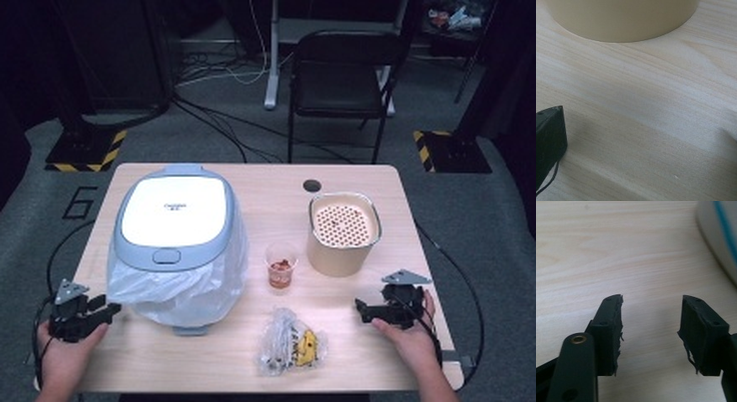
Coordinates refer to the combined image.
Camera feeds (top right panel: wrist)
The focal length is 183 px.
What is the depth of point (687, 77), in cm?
11.6
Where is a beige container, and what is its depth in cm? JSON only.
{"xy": [621, 19], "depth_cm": 11.2}
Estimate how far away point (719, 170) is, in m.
0.090
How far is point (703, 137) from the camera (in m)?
0.098
